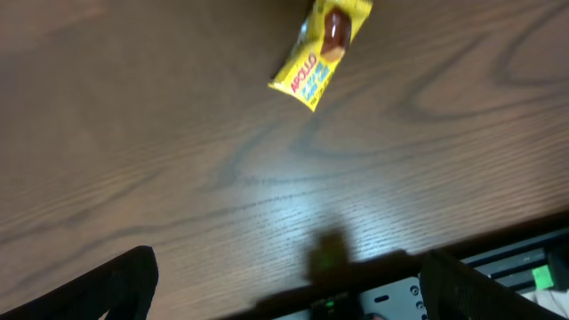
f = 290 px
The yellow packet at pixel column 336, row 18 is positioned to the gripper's right.
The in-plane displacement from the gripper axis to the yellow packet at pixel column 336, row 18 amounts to 45 mm to the right and 73 mm up.
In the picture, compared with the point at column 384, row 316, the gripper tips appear higher.
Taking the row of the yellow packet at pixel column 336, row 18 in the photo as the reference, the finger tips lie below it.
